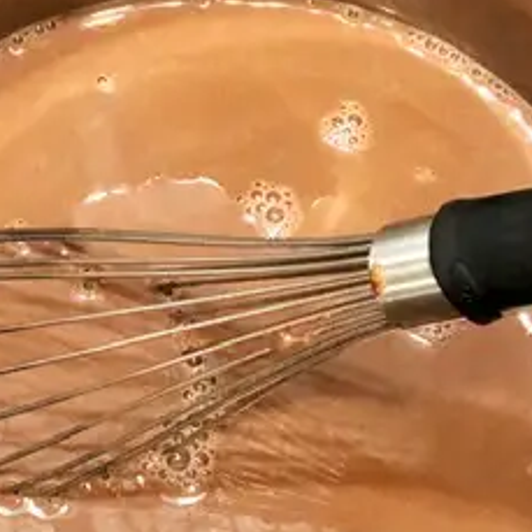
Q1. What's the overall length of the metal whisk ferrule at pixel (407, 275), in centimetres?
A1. 2.0 cm.

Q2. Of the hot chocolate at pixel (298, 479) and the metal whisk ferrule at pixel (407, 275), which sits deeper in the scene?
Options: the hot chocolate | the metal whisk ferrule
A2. the hot chocolate

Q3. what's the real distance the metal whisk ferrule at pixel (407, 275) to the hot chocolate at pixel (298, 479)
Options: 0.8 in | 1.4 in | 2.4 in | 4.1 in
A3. 4.1 in

